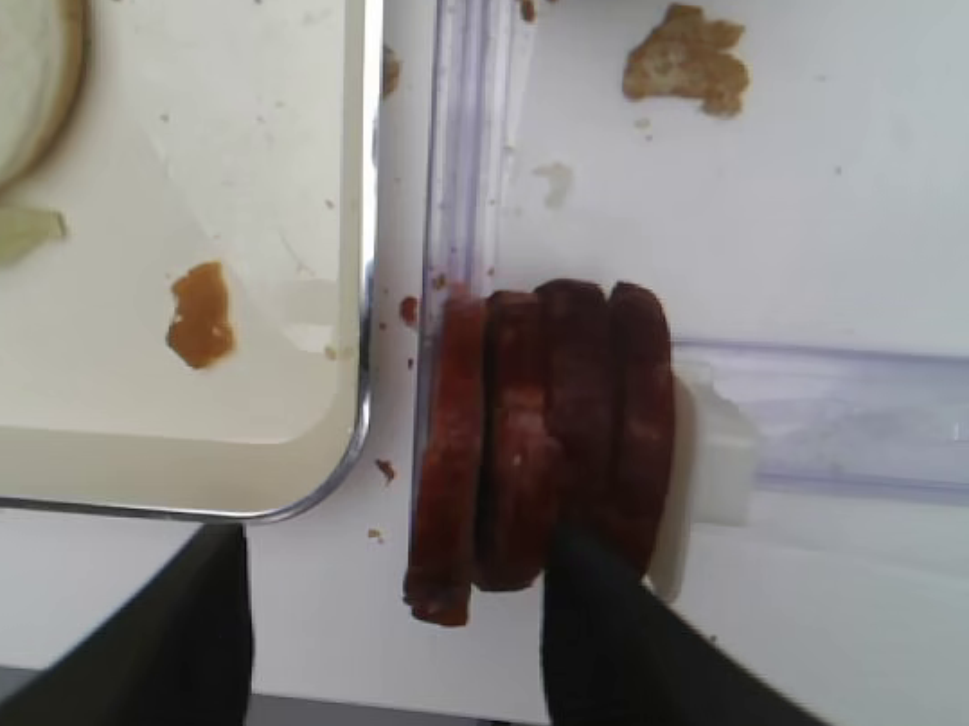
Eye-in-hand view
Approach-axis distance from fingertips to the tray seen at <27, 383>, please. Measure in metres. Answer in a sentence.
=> Counting only the direction the gripper points, the tray seen at <27, 383> is ahead of the jaw tips by 0.098 metres.
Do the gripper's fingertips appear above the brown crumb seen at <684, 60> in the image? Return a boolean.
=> False.
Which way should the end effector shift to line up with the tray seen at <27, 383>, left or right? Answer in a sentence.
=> Relative to my fingers, the tray seen at <27, 383> is on my left.
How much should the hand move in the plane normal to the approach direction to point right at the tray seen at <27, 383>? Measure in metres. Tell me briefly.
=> Shift 0.092 metres to the left and 0.020 metres down.
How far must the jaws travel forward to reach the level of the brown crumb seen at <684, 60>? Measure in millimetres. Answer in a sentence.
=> The forward offset of the brown crumb seen at <684, 60> from the gripper's fingertips along the gripper's pointing direction is 95 millimetres.
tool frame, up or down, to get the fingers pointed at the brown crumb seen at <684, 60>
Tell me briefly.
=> Shift up.
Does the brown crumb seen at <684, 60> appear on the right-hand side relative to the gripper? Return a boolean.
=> True
